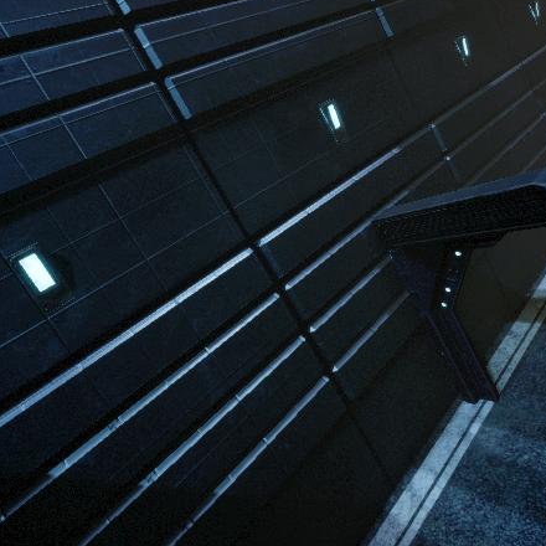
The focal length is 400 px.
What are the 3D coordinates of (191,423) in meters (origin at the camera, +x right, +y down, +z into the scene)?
(-1.21, 2.23, 6.39)

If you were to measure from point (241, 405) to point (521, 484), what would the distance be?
5.20m

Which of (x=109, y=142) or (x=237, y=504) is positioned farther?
(x=237, y=504)

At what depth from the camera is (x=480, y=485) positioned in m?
7.65

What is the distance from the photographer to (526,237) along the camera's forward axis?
11.8 meters

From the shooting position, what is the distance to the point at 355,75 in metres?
8.69

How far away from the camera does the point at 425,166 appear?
940cm

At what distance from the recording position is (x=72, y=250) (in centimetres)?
584

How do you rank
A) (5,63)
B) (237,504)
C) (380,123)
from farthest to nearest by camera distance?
1. (380,123)
2. (237,504)
3. (5,63)

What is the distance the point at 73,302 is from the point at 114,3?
4.79m

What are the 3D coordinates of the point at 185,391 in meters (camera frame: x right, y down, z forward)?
(-1.30, 1.74, 6.34)

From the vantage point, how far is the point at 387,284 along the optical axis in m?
8.52

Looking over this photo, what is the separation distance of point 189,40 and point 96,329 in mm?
4956

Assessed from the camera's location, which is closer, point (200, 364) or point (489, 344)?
point (200, 364)

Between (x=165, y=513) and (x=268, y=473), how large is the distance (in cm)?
166

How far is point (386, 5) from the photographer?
29.9 feet

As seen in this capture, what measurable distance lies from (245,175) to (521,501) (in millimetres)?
7426

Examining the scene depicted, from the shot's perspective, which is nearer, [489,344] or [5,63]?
[5,63]

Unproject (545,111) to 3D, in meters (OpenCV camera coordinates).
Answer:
(9.57, -5.70, 12.84)

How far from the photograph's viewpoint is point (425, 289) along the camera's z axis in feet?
27.3

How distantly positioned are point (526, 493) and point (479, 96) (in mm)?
9802

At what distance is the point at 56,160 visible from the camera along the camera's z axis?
18.3 feet

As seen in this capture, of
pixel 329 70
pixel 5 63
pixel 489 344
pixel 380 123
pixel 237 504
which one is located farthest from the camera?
pixel 489 344
